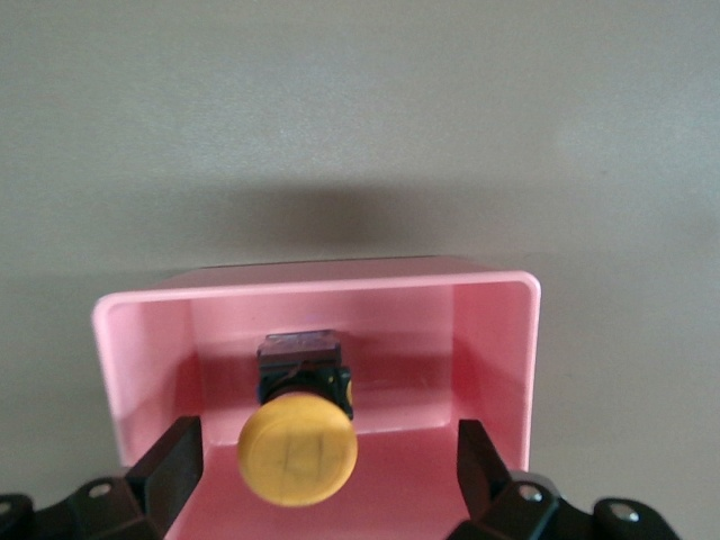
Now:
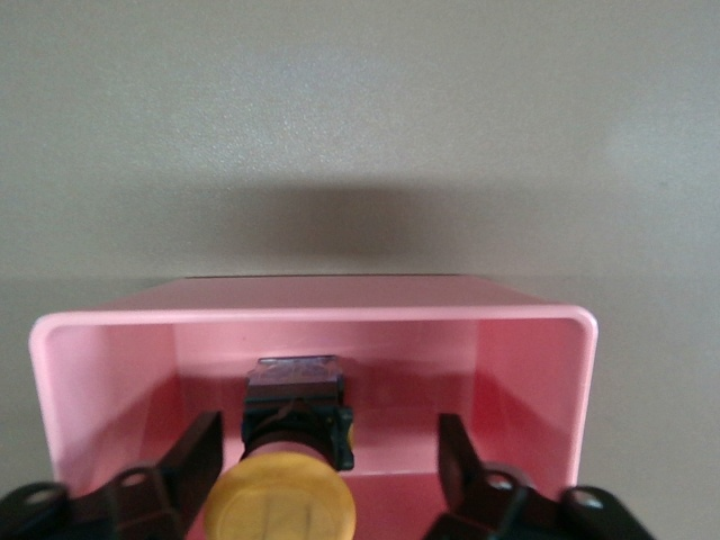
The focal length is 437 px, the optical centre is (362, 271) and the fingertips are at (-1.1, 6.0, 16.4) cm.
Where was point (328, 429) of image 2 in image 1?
[331, 386]
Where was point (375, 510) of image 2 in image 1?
[372, 460]
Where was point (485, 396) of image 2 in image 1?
[459, 357]
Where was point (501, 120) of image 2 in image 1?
[464, 123]
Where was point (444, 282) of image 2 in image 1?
[422, 261]
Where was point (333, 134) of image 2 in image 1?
[323, 140]
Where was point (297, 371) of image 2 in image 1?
[301, 343]
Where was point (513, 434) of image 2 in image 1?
[483, 387]
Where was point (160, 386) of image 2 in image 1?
[184, 361]
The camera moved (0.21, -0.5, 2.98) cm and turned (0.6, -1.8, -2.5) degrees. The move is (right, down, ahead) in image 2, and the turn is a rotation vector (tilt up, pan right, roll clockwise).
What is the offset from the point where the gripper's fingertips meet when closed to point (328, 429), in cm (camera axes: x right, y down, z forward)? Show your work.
Match in image 1: (331, 386)
Lens distortion: small
Corrected for the turn = (331, 386) rotated by (-0.6, 1.8, 2.5) degrees = (340, 390)
Disparity in y = 390 - 429 = -39 px
Pixels from centre = 390 - 271 = 119 px
Depth = (focal length * move down - pixels from centre * move ahead) / disparity = (437 * (-0.5) - 119 * 2.98) / (-39) = (-218.5 - 354.62) / (-39) = -573.12 / (-39) = 14.7 cm
Right of the camera = (x - centre x) * depth / focal length = (328 - 362) * 14.7 / 437 = -1.1 cm
Down from the camera = (y - centre y) * depth / focal length = (429 - 271) * 14.7 / 437 = 5.3 cm
From the fingertips = (right, down, depth) - fingertips = (-1.1, 5.3, 14.7) - (-1.1, 6.0, 16.4) = (0.0, -0.7, -1.7) cm
Would the fingertips close on that exact spot? yes
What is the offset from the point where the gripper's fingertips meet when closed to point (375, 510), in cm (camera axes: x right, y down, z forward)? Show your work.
Match in image 1: (372, 460)
Lens distortion: small
Corrected for the turn = (372, 460) rotated by (-0.6, 1.8, 2.5) degrees = (377, 466)
Disparity in y = 466 - 510 = -44 px
Pixels from centre = 466 - 271 = 195 px
Depth = (focal length * move down - pixels from centre * move ahead) / disparity = (437 * (-0.5) - 195 * 2.98) / (-44) = (-218.5 - 581.1) / (-44) = -799.6 / (-44) = 18.2 cm
Right of the camera = (x - centre x) * depth / focal length = (375 - 362) * 18.2 / 437 = 0.5 cm
Down from the camera = (y - centre y) * depth / focal length = (510 - 271) * 18.2 / 437 = 10.0 cm
From the fingertips = (right, down, depth) - fingertips = (0.5, 10.0, 18.2) - (-1.1, 6.0, 16.4) = (1.6, 4.0, 1.8) cm
Would the fingertips close on that exact spot? no
